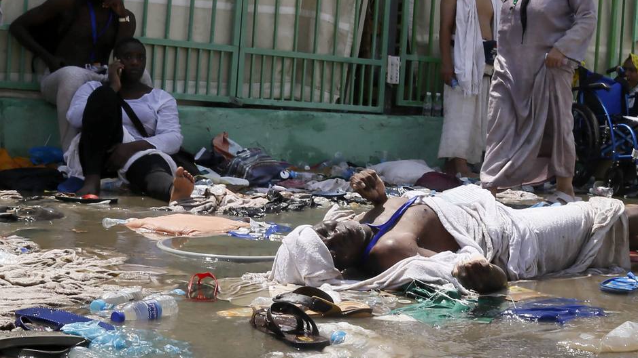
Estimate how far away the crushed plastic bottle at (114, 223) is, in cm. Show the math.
Opposite edges: (101, 222), (125, 224)
Physical size ≈ 11.7 cm
Size in the image = √((125 - 101)² + (224 - 222)²) = 24 px
Focal length ≈ 950 px
Depth = focal length × physical size / size in the image = 950 × 11.7 / 24 = 463.1 cm
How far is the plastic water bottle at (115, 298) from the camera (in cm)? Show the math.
Opposite edges: (89, 307), (141, 289)
Physical size ≈ 18.1 cm
Size in the image = √((141 - 89)² + (307 - 289)²) = 55 px
Depth = focal length × physical size / size in the image = 950 × 18.1 / 55 = 312.6 cm
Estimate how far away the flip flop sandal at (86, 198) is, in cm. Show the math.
Opposite edges: (54, 197), (118, 202)
Physical size ≈ 36.3 cm
Size in the image = √((118 - 54)² + (202 - 197)²) = 64 px
Depth = focal length × physical size / size in the image = 950 × 36.3 / 64 = 538.8 cm
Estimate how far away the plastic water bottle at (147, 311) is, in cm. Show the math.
Opposite edges: (109, 317), (177, 304)
Physical size ≈ 21.7 cm
Size in the image = √((177 - 109)² + (317 - 304)²) = 69 px
Depth = focal length × physical size / size in the image = 950 × 21.7 / 69 = 298.8 cm
